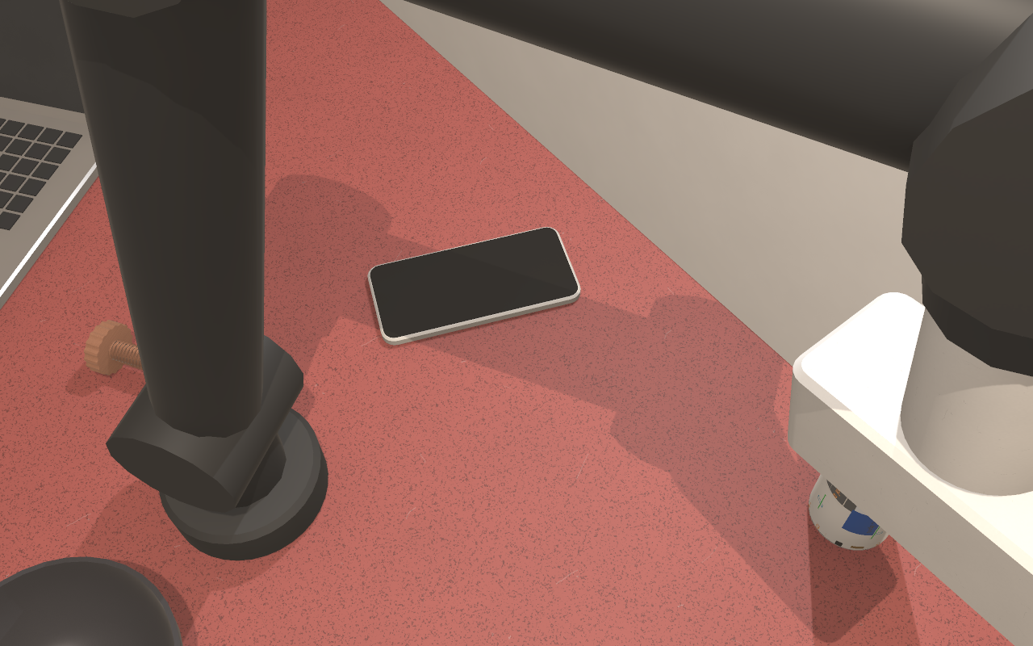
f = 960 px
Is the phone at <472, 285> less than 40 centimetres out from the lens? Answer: No
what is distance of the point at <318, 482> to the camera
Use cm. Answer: 61.9
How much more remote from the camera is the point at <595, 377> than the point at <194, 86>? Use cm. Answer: 39.8
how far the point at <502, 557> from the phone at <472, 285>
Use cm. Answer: 21.4
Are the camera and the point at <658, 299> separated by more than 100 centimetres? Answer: No
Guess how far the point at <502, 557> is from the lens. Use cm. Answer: 61.6
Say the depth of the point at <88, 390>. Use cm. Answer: 69.6
